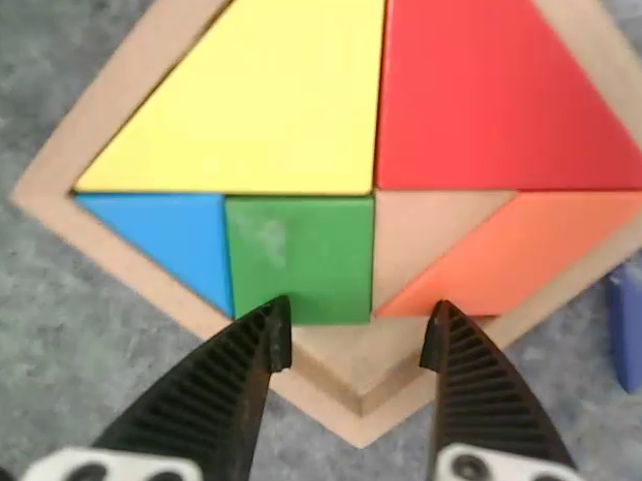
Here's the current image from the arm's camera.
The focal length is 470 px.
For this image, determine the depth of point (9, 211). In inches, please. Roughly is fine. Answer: 5 in from the camera.
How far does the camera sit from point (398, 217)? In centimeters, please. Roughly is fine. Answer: The camera is 12 cm from point (398, 217).
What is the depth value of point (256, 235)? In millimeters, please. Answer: About 122 mm.
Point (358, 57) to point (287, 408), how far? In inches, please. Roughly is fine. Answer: About 4 in.
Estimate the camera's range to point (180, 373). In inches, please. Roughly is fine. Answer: 4 in or so.
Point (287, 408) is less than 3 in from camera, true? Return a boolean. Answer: false
